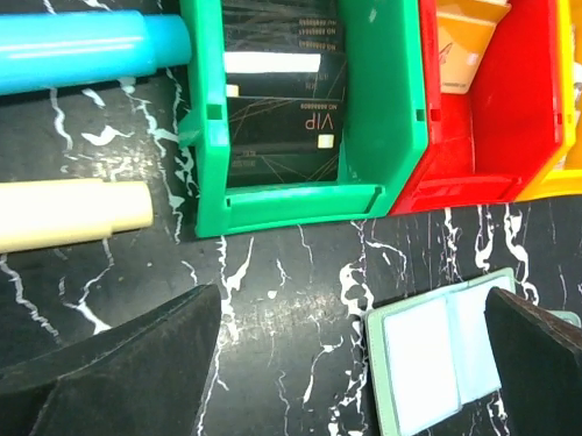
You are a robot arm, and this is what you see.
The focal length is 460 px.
how far is the hand from the cyan cylinder located at (70, 48) at the finger tips
Roughly is fine. Answer: 18 cm.
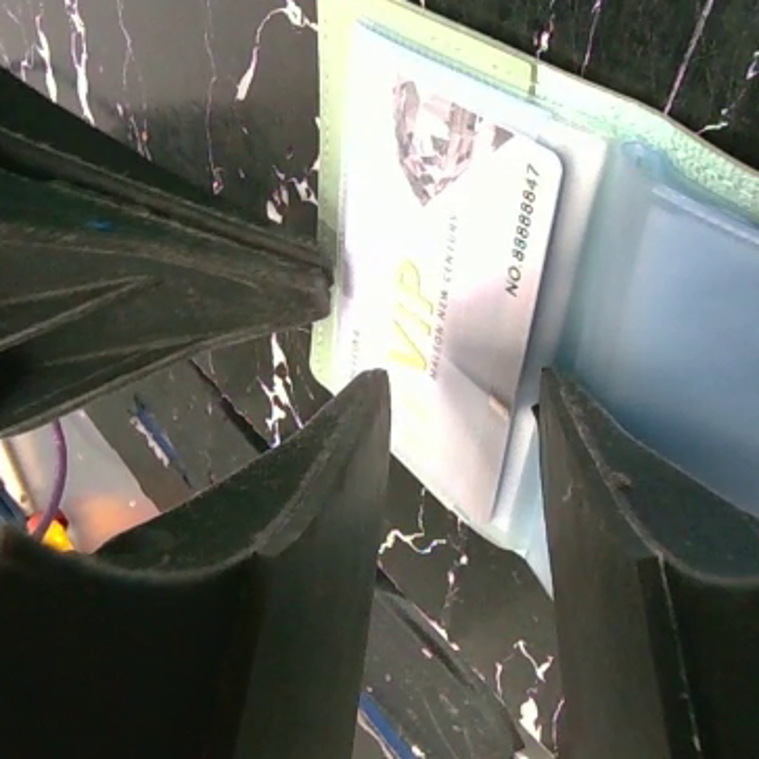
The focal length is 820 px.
how far is the hand from the pale VIP card located at (450, 195) at the finger tips
Roughly is fine. Answer: 4 cm.
